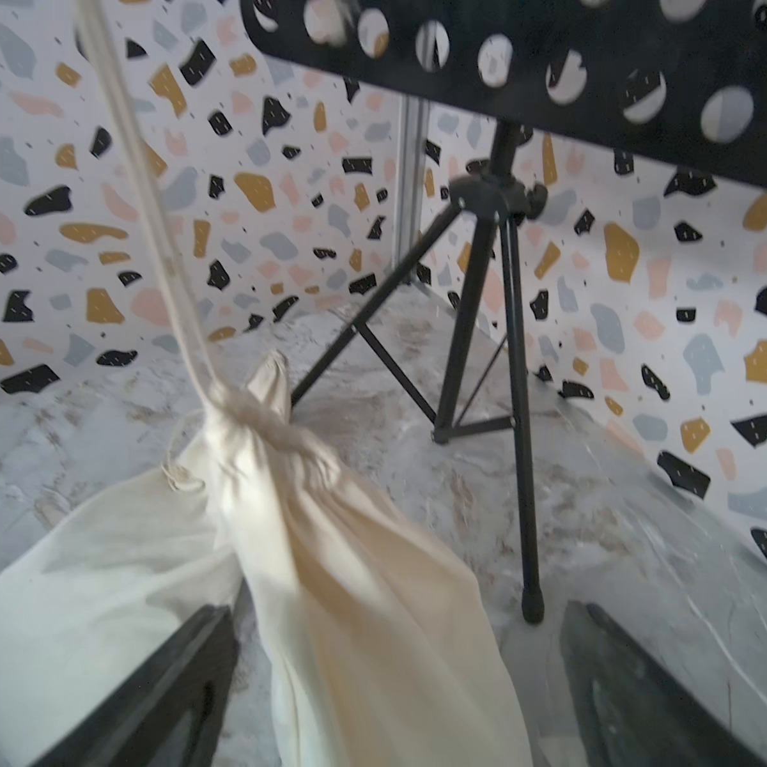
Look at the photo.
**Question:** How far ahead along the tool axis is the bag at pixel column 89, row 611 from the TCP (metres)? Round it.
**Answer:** 0.11

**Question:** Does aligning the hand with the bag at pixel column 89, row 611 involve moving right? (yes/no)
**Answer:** no

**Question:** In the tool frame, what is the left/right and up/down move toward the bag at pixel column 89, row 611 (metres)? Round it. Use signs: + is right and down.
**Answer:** -0.19, 0.15

